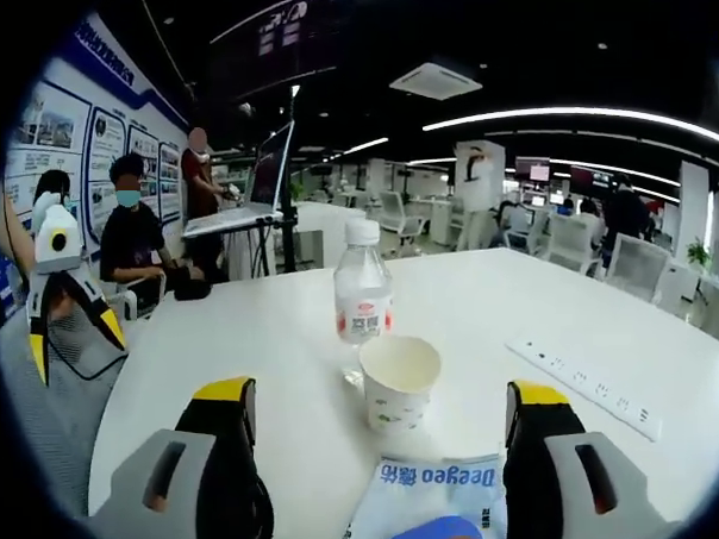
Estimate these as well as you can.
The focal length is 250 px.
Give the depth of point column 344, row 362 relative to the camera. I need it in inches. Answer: 12.0 in
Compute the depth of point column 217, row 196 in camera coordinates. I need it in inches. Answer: 81.9 in
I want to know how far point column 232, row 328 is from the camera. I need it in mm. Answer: 369 mm
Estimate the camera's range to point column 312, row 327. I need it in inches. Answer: 15.2 in
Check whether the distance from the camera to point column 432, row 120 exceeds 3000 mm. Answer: yep
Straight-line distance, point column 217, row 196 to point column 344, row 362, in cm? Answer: 238.4 cm
